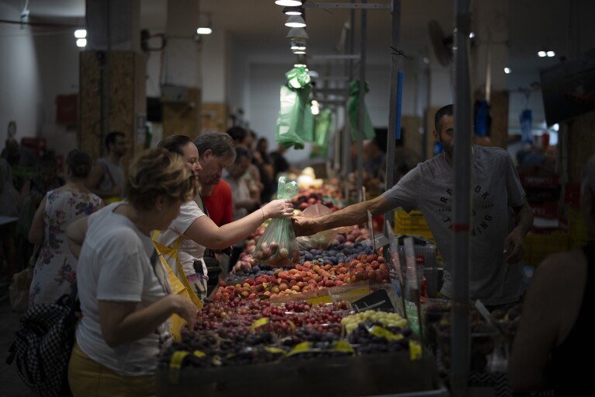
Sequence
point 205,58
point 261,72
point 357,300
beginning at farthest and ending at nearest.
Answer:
point 261,72, point 205,58, point 357,300

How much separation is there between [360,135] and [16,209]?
16.6ft

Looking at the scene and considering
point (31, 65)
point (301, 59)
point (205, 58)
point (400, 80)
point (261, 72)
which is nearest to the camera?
point (400, 80)

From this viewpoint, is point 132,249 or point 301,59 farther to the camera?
point 301,59

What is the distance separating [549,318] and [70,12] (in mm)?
15644

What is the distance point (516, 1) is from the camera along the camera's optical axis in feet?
48.7

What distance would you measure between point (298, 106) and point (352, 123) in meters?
1.79

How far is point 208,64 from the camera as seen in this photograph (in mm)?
19062

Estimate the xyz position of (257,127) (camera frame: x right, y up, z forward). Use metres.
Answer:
(-1.71, 3.08, 31.09)

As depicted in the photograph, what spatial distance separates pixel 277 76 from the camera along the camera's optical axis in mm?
30516

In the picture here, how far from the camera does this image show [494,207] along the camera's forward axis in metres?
3.89

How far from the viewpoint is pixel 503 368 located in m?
2.63

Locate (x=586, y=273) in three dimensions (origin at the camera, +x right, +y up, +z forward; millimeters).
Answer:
(896, -231, 2229)

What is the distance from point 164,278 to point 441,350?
3.66 ft

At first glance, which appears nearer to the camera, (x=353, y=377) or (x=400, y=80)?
(x=353, y=377)

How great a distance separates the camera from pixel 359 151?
23.2 ft

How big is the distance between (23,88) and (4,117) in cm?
341

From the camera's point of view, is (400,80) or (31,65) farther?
(31,65)

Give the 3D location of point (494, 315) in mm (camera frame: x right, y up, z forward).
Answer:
(802, -477, 2928)

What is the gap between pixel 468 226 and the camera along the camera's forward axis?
8.16 feet

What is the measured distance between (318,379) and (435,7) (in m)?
14.5

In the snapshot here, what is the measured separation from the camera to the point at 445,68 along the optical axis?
21297mm

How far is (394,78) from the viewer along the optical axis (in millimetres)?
4680
